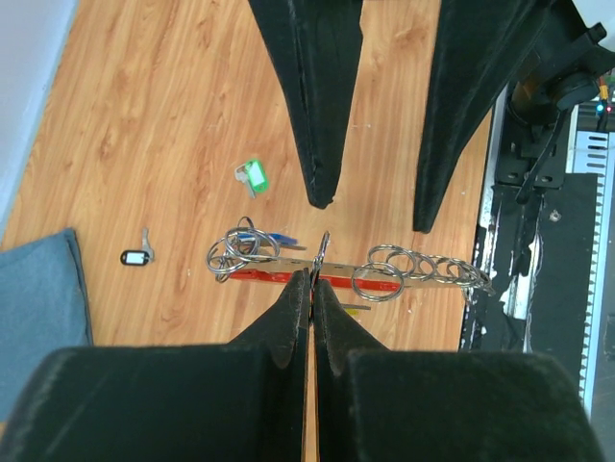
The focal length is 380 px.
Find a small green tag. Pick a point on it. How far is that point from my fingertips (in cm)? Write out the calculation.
Where the fingertips would meet: pixel (311, 281), depth ≈ 14.9 cm
Small green tag: pixel (257, 177), depth ≈ 50.9 cm
Ahead = object depth − fingertip depth = 50.9 − 14.9 = 36.0 cm
Right of the fingertips ≈ -7.6 cm
Down from the fingertips ≈ -9.5 cm
Straight-line distance = √(ahead² + right² + down²) = √(36.0² + (-7.6)² + (-9.5)²) = 38.0 cm
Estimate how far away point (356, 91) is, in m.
0.503
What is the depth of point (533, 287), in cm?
40.7
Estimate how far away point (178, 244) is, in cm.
52.4
